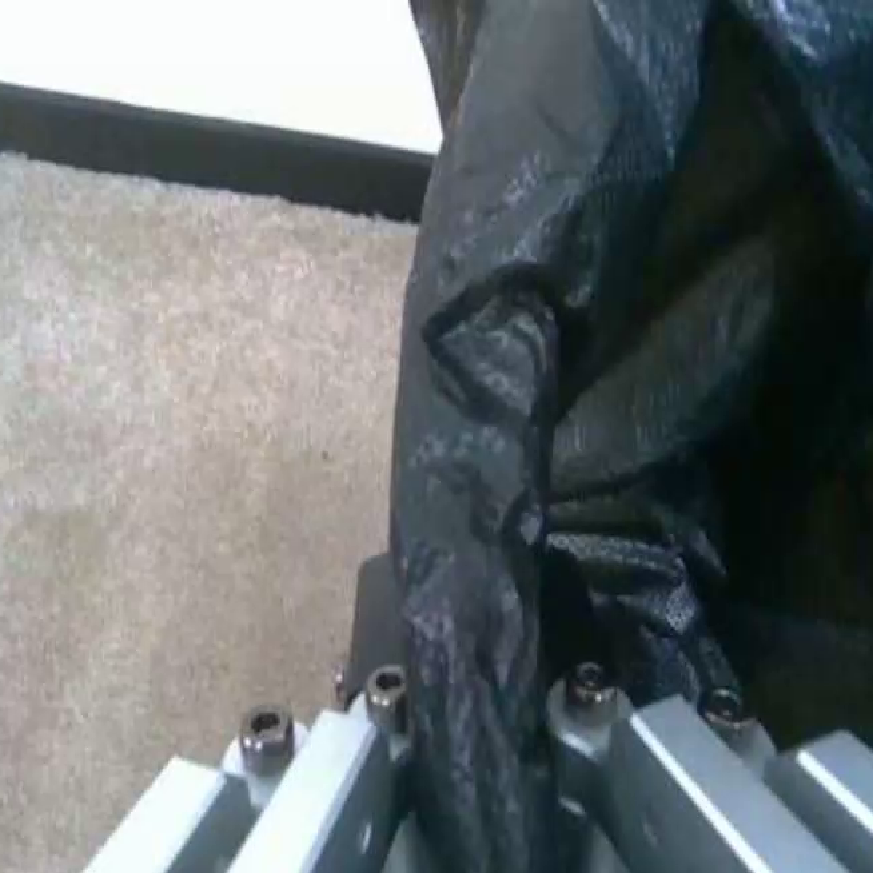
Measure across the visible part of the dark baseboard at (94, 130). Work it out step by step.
Actual size ~ 5.5 cm
Endpoints: (88, 168), (100, 100)
Size in pixels = sqrt((100 - 88)**2 + (168 - 100)**2) = 69 px
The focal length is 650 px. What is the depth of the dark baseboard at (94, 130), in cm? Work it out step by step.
Depth = focal length * actual size / size in pixels = 650 * 5.5 / 69 = 51.8 cm
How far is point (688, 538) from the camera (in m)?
0.160
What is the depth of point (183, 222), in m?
0.567
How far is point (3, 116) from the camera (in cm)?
53.8
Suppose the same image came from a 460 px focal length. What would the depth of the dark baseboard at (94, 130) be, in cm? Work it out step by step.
Depth = focal length * actual size / size in pixels = 460 * 5.5 / 69 = 36.7 cm
